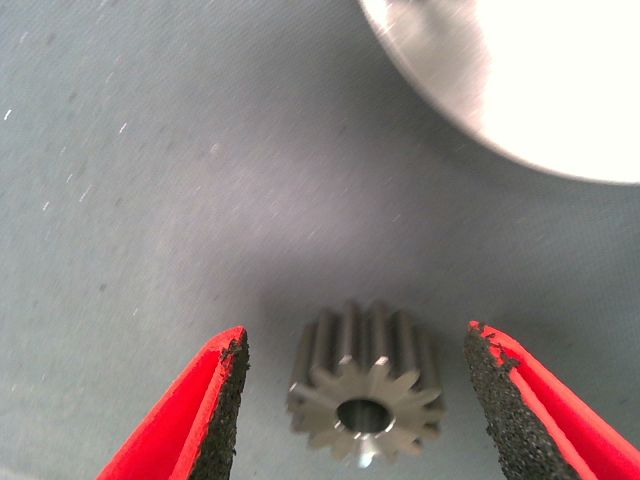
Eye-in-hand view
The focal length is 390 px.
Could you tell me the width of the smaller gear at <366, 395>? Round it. ~4 cm
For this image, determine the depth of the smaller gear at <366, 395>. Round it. ~10 cm
